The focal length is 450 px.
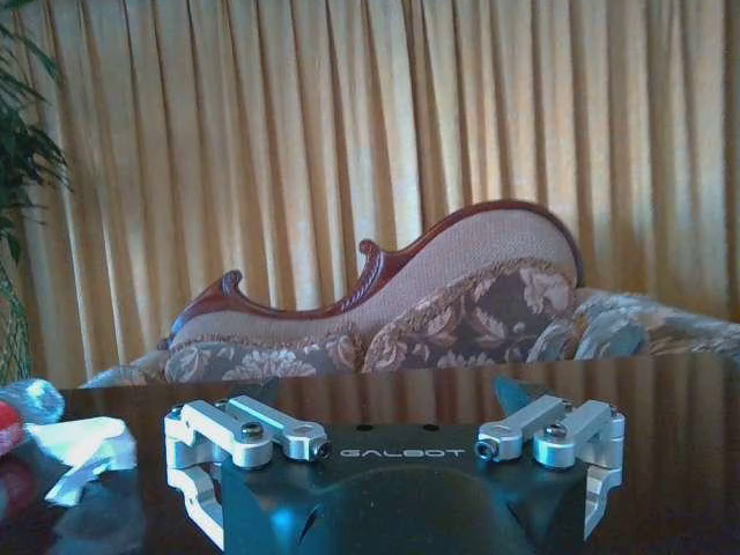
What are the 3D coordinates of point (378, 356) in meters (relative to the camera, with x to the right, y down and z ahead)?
(0.044, 0.256, 1.510)

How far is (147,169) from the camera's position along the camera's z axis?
2352mm

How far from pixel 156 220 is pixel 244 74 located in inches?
34.62

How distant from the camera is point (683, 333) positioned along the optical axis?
3.224 feet

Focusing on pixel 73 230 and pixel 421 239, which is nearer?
pixel 421 239

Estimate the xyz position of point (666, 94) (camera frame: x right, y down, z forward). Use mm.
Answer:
(1456, -898, 2174)

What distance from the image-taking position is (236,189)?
2.33 meters

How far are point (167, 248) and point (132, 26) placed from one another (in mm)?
1138

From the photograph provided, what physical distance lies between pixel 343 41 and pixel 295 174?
0.69 m

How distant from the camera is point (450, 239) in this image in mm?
1737

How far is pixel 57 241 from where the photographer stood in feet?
7.93

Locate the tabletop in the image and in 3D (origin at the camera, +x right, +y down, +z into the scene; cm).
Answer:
(676, 464), at (23.7, 14.1, 34.2)

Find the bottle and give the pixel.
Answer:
(17,413)

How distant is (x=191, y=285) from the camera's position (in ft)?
7.89

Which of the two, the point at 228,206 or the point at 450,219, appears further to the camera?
the point at 228,206

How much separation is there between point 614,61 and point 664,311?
61.96 inches

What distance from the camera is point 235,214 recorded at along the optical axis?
234.1 centimetres

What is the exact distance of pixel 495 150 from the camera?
2259 millimetres
